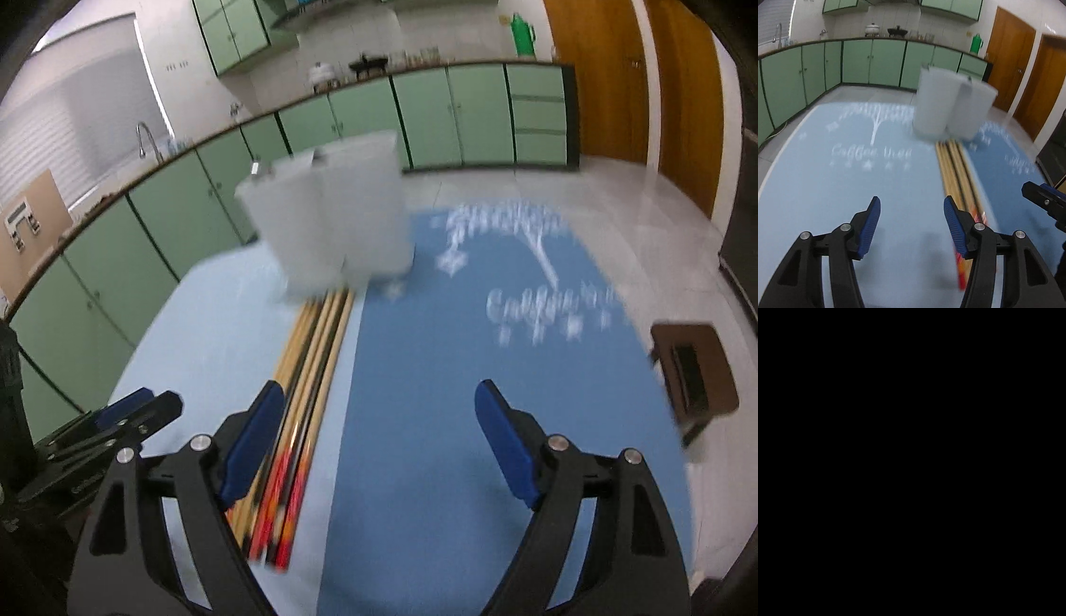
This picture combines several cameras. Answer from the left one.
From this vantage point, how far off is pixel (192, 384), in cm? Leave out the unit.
23.5
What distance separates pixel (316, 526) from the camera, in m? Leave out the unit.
0.130
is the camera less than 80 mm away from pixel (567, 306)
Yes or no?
No
